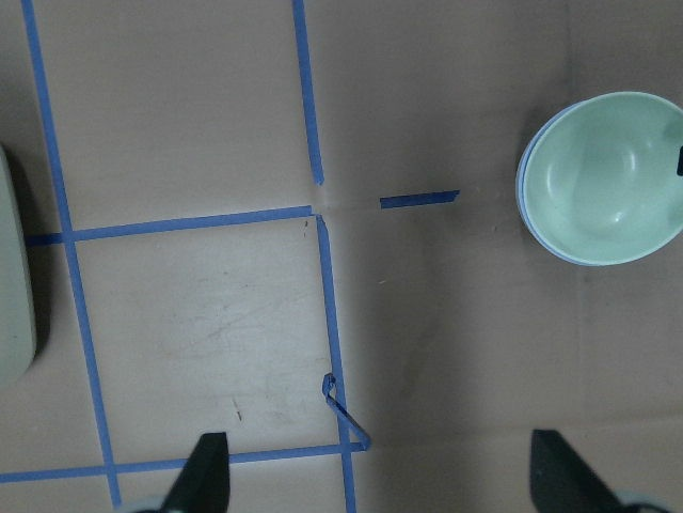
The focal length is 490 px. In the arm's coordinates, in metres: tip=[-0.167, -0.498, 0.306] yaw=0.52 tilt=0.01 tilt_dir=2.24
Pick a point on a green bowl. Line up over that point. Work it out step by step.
Green bowl: pixel (601, 170)
Going straight down, the gripper lands at: (360, 285)
Error right in the image ≈ 0.213 m
Error up in the image ≈ 0.100 m
Image right, in the arm's axes = (cos(yaw), sin(yaw)) = (cos(0.52), sin(0.52)) = (0.868, 0.497)
Image up, in the arm's axes = (-sin(yaw), cos(yaw)) = (-0.497, 0.868)
Move = error right × image right + error up × image up = 0.213 × (0.868, 0.497) + 0.100 × (-0.497, 0.868) = (0.135, 0.193) m
Target = tip + move = (-0.167, -0.498) + (0.135, 0.193) = (-0.032, -0.305) m
Distance to move = √(0.135² + 0.193²) = 0.236 m
Lined up already (within 0.02 m)? 0.236 ≥ 0.02, so no
